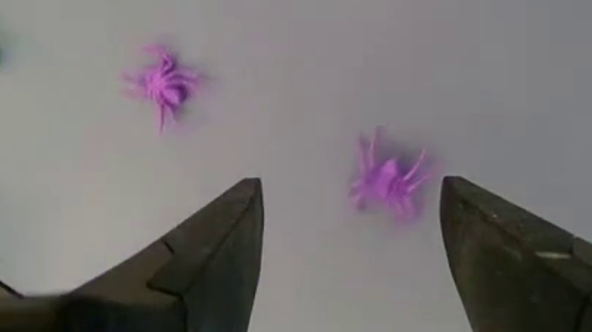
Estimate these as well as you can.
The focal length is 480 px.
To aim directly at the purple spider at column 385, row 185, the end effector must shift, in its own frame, down.
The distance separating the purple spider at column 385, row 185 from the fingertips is 0.055 m.
